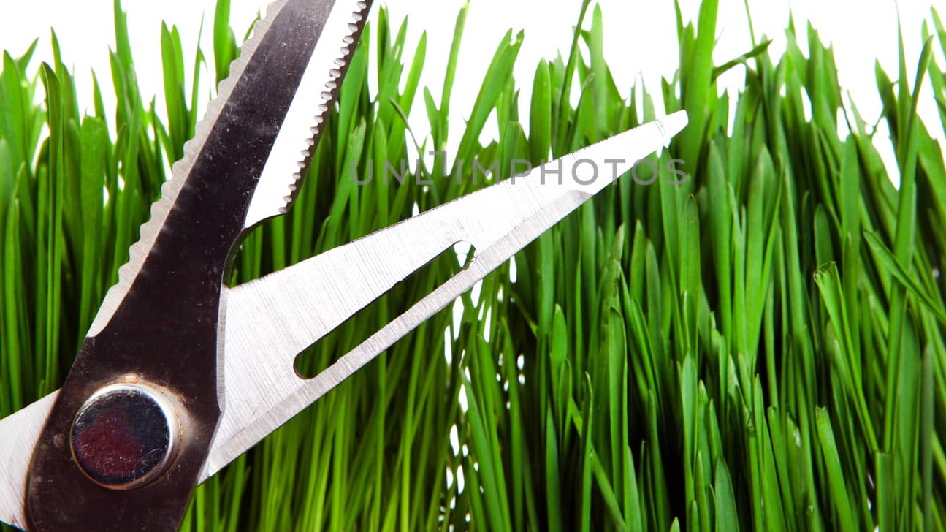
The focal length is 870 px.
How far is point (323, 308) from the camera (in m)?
0.105
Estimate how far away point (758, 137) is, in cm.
14.1
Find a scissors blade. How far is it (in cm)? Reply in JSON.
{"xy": [180, 221], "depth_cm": 10.2}
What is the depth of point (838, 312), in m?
0.125
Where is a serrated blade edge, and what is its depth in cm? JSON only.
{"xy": [226, 92], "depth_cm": 10.4}
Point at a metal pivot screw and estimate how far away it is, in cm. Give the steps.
Position in the image: (124, 435)
Endpoints: (81, 470), (168, 400)
Size in the image = sqrt((168 - 81)^2 + (470 - 400)^2) = 112 px
Real size ≈ 1.3 cm
Distance = focal length * real size / size in the image = 870 * 1.3 / 112 = 10.1 cm
